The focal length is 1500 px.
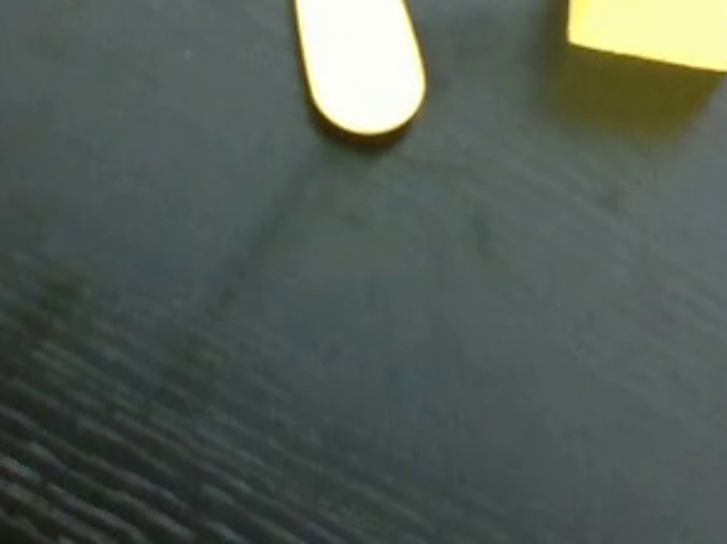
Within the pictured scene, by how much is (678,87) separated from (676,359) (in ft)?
0.199

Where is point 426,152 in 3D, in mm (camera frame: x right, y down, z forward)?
(13, -24, 302)

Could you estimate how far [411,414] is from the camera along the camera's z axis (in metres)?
0.280

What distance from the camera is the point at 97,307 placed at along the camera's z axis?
27.8 cm

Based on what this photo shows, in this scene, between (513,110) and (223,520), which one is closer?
(223,520)

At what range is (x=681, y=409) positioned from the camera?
0.950 feet

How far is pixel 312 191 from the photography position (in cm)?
29.4

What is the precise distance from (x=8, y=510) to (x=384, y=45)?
11.8cm

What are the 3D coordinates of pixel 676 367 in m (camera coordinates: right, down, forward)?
(0.060, 0.018, 0.293)

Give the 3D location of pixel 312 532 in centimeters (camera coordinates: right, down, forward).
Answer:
(-0.9, 4.6, 26.9)

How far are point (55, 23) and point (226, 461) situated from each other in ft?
0.316

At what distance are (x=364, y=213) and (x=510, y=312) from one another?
0.034 metres

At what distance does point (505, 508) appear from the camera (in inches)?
10.90

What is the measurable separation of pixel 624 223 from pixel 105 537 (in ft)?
0.390

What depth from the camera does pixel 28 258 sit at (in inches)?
11.02

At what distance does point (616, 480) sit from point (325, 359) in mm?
58

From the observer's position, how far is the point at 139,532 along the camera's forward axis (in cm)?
26.5

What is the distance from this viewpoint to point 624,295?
0.974ft

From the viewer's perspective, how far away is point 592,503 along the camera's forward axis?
280 millimetres
